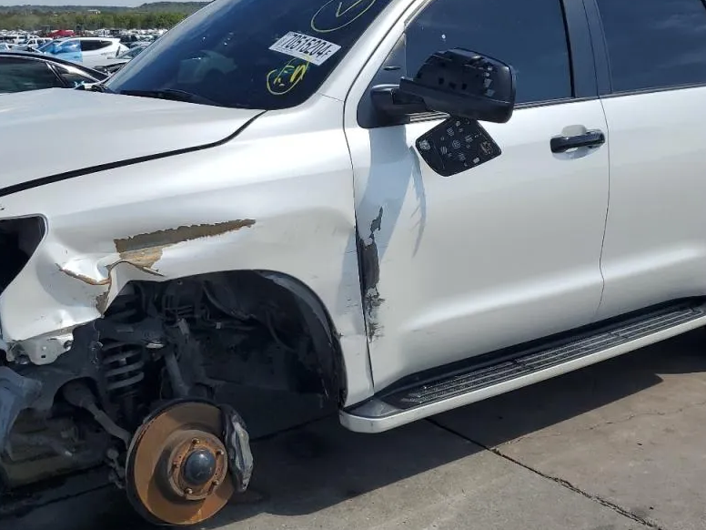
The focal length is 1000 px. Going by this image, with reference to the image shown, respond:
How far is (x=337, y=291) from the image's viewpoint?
3.47m

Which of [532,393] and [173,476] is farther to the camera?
[532,393]

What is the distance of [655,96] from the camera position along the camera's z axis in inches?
173

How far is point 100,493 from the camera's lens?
13.1 feet

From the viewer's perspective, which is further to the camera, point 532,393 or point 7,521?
point 532,393

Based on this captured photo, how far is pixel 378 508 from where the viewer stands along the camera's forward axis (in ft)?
12.7

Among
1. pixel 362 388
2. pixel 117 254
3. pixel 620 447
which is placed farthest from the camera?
pixel 620 447

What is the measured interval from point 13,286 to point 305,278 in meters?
0.97

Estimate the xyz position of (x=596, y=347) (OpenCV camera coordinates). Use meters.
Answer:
(1.02, 0.35, 4.25)

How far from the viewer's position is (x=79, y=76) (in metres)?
11.3

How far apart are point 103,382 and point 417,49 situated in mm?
1644

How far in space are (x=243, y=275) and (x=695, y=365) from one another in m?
2.96

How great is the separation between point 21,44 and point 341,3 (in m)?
44.9

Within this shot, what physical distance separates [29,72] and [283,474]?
26.7 ft

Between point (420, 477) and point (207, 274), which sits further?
point (420, 477)

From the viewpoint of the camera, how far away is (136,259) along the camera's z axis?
3039 mm

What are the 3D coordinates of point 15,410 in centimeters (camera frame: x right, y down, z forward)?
(-104, 45, 308)

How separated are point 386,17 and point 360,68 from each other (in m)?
0.26

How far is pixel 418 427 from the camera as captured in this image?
4620mm

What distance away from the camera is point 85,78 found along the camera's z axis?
11366 millimetres

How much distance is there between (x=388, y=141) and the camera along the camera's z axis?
355 centimetres

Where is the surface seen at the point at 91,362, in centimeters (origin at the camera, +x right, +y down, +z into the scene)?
(-85, 32, 327)

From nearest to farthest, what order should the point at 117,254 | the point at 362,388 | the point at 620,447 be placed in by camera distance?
1. the point at 117,254
2. the point at 362,388
3. the point at 620,447
